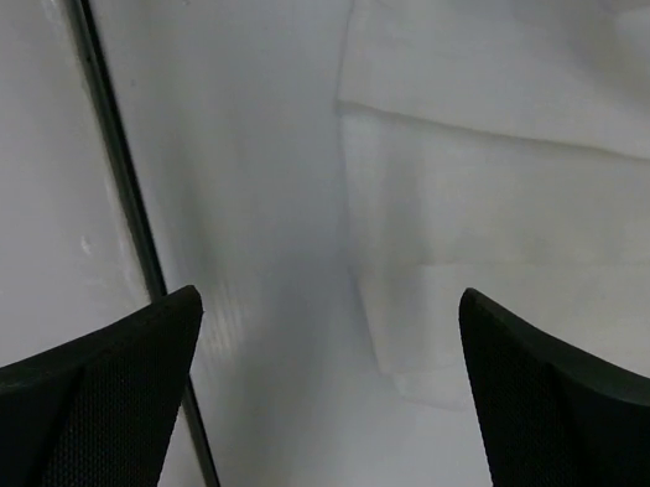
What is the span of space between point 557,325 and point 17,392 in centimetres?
28.8

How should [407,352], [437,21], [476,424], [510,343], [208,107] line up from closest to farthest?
1. [510,343]
2. [437,21]
3. [208,107]
4. [407,352]
5. [476,424]

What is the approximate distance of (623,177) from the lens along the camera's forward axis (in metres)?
0.248

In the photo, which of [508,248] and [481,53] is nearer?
[481,53]

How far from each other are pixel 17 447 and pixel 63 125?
21.3 cm

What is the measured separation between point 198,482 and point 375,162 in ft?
0.876

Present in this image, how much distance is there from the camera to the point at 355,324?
0.971 feet

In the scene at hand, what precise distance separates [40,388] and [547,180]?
0.802 ft

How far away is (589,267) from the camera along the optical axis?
0.272 meters

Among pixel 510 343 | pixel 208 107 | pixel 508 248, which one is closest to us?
pixel 510 343

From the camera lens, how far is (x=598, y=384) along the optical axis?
0.243 ft

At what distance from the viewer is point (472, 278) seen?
10.98 inches

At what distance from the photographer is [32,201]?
0.862 ft

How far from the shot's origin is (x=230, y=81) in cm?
23.5

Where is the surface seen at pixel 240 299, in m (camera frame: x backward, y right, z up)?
(-0.291, -0.049, -0.033)

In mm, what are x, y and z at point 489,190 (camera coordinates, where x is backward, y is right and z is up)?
(-254, 88, 28)

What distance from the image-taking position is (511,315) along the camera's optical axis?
0.372 feet

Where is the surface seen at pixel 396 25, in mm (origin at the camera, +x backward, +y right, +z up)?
(-221, 33, 101)

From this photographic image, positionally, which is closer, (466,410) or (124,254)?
(124,254)

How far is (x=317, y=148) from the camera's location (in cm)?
24.8

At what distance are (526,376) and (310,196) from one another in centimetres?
18.2

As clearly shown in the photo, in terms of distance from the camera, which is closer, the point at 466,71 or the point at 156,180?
the point at 466,71

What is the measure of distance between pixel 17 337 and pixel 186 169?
157 mm
